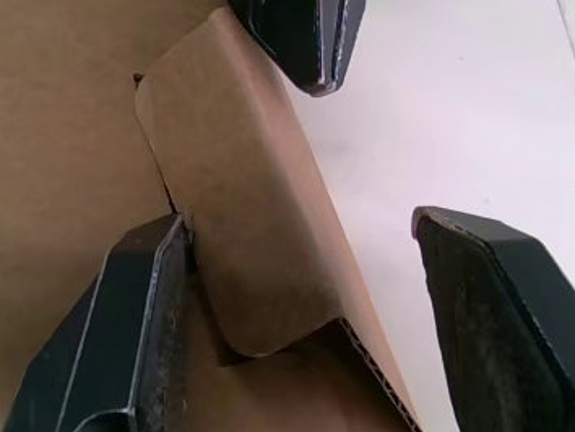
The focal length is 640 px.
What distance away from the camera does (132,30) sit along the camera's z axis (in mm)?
113

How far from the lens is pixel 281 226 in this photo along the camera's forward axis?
0.10 meters

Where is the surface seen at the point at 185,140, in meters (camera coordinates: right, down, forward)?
(-0.017, -0.013, 0.106)

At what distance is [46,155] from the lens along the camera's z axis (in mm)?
96

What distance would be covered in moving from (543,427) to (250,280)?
4.4 cm

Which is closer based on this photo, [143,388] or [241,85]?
[143,388]

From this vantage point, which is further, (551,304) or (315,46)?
(315,46)

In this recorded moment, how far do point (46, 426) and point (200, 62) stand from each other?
0.07m

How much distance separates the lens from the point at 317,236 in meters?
0.10

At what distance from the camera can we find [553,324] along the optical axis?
2.64 inches

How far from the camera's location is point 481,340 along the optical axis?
0.252 ft

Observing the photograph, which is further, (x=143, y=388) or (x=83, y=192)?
(x=83, y=192)

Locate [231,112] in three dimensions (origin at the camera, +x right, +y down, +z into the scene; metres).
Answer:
(-0.010, -0.017, 0.108)

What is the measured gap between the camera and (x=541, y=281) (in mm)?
72

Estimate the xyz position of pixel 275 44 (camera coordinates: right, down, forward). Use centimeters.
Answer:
(-0.2, -3.1, 11.6)

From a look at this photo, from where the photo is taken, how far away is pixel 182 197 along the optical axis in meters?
0.10

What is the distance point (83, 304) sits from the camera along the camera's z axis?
6.9cm

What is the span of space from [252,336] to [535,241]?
0.04 metres

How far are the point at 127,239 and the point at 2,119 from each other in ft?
0.10

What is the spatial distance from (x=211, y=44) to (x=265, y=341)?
0.05 metres

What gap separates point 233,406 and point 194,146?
4.3cm
